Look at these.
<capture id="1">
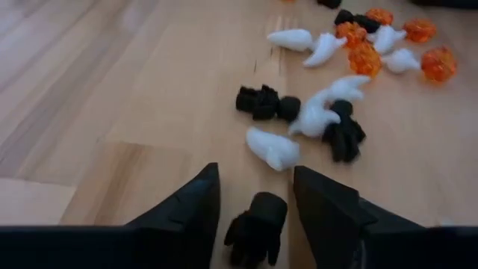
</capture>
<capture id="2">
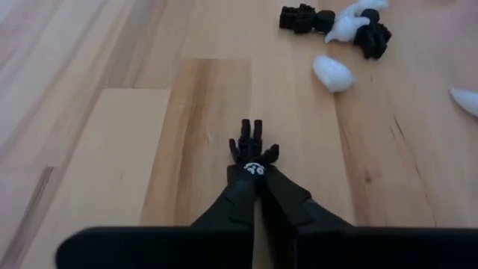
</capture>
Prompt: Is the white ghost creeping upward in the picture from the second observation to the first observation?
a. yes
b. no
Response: b

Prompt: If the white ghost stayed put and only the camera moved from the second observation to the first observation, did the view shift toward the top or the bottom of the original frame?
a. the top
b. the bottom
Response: a

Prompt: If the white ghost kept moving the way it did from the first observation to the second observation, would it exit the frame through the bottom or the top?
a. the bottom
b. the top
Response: b

